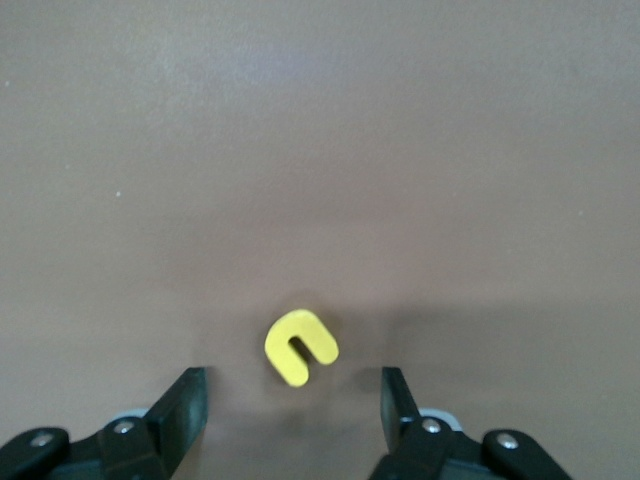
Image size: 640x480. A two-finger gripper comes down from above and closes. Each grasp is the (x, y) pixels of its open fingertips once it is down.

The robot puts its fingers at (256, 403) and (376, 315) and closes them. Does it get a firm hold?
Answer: Yes

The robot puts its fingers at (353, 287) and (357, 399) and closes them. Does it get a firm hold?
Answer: No

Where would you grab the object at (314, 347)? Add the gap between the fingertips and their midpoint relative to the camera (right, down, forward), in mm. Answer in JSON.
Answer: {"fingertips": [[252, 373], [348, 306]], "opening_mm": 46, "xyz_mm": [-9, 38, 151]}

